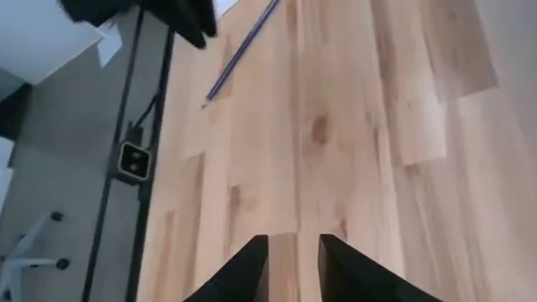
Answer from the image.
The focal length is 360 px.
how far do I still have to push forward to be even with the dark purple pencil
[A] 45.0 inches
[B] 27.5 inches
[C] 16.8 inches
[C]

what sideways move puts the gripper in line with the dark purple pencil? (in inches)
left: 0.2 inches

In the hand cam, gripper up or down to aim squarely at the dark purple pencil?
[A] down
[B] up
[B]

